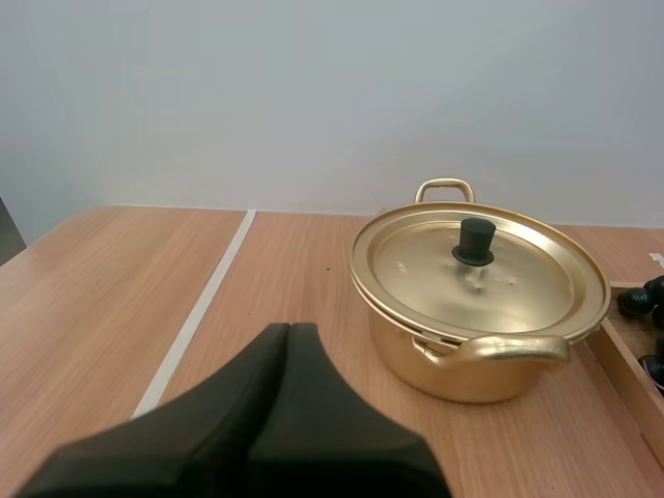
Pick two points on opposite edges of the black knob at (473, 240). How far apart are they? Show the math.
Real size ≈ 3.2 cm
Edge pixels: (472, 264), (475, 217)
Size in pixels = √((475 - 472)² + (264 - 217)²) = 47 px
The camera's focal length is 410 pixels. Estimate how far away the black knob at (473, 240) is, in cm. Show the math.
Distance from the camera = focal length · real size / size in pixels = 410 · 3.2 / 47 = 27.9 cm
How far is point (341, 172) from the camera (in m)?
0.471
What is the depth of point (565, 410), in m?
0.262
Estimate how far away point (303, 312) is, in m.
0.344
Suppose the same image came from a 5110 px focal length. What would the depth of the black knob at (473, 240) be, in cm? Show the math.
Distance from the camera = focal length · real size / size in pixels = 5110 · 3.2 / 47 = 347.9 cm
